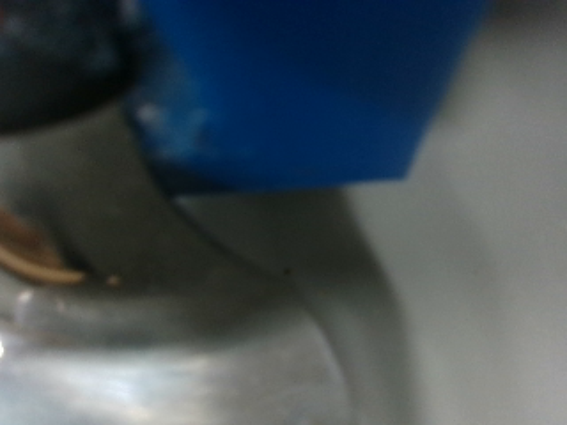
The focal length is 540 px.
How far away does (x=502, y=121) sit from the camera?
23.7 cm

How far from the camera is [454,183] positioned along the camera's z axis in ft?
0.812

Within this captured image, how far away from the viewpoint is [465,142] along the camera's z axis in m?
0.241

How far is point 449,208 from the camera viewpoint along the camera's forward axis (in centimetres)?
25.2

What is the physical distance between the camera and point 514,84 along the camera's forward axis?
23.1 cm

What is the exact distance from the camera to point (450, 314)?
26.9cm
